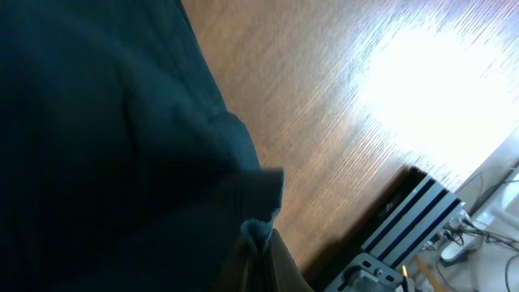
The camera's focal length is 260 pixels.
the cloth at pixel (x=138, y=187) side relative to gripper (left/right) = Left
distance from camera to the cloth at pixel (x=138, y=187) = 262 millimetres
